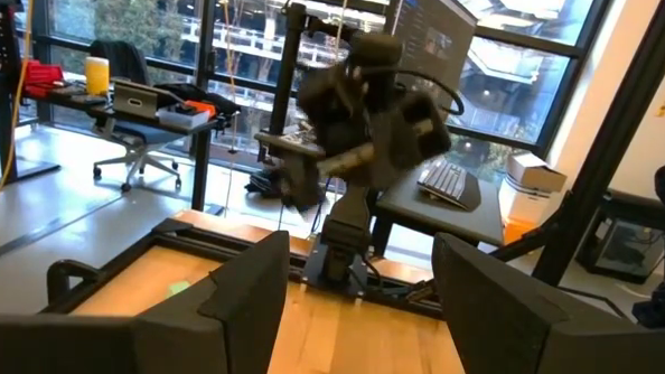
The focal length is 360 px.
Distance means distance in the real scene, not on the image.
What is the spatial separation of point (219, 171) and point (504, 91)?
2.77m

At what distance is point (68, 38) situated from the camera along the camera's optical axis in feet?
11.25

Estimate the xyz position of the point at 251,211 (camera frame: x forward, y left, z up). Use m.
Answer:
(2.851, 0.641, -0.190)

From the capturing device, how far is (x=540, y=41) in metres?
3.18

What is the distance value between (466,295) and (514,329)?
17mm

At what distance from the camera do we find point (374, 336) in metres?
0.62

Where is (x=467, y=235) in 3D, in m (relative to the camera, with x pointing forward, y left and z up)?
(0.989, -0.368, -0.133)

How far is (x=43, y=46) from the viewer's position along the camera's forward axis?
3383mm

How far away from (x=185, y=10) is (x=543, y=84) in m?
3.36

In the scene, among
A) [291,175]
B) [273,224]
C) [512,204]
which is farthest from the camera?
[512,204]

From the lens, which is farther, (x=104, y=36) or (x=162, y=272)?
(x=104, y=36)

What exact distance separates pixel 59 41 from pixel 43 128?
87.2 centimetres

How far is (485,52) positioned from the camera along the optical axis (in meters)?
3.29

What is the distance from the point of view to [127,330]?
0.04 meters

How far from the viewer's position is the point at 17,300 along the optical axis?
1.62m

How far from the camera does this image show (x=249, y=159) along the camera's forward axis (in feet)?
11.78

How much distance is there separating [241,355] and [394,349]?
59.8 cm

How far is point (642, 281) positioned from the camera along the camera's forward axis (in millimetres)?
3104

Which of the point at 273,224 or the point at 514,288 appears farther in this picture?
the point at 273,224

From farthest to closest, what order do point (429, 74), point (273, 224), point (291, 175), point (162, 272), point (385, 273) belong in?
1. point (273, 224)
2. point (429, 74)
3. point (385, 273)
4. point (162, 272)
5. point (291, 175)

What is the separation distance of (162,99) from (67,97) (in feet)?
1.68

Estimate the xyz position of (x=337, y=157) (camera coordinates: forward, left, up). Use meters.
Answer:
(0.380, -0.005, 0.031)

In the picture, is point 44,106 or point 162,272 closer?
point 162,272
